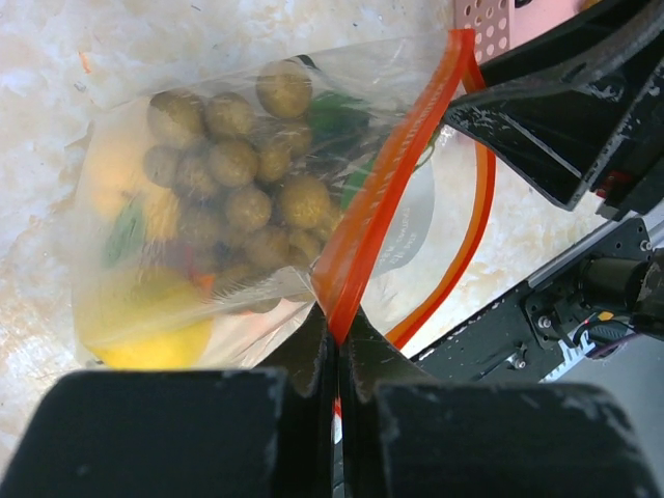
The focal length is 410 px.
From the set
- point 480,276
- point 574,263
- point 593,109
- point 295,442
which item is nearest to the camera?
point 295,442

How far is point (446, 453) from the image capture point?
0.030m

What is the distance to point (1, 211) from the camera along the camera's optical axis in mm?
283

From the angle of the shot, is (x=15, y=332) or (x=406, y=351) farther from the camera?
(x=406, y=351)

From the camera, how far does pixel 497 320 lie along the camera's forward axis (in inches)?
17.20

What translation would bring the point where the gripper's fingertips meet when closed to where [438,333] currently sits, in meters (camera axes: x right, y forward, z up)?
(0.103, 0.267, -0.067)

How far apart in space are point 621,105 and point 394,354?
0.124 meters

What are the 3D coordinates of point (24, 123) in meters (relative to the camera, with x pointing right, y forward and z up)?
(-0.221, 0.282, 0.089)

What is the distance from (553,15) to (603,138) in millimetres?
352

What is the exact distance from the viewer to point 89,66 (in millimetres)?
292

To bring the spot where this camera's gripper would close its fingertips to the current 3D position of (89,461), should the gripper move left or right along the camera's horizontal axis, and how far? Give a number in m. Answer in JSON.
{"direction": "left", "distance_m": 0.019}

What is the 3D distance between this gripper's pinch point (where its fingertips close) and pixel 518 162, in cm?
11.6

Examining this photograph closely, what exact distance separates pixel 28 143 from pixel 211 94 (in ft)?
0.435

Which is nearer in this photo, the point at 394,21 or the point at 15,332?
the point at 15,332

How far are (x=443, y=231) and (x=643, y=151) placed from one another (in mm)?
254

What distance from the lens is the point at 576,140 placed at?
0.167 metres

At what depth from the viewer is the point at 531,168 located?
0.629 ft

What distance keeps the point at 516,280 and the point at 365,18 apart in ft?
1.006

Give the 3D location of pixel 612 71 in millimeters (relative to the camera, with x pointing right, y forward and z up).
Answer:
(90, 131, 59)

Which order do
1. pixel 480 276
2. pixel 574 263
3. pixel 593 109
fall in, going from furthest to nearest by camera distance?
1. pixel 574 263
2. pixel 480 276
3. pixel 593 109

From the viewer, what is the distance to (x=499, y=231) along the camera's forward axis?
429 millimetres

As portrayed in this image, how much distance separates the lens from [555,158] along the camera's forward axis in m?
0.180

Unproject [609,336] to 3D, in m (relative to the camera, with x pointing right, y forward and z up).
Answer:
(0.327, 0.482, -0.105)

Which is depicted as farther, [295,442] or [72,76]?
[72,76]

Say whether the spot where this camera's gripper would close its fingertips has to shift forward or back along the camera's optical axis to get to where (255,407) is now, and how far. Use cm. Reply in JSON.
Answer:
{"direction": "back", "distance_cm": 11.7}

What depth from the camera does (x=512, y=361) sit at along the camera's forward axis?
1.463 feet

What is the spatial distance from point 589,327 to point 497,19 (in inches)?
14.27
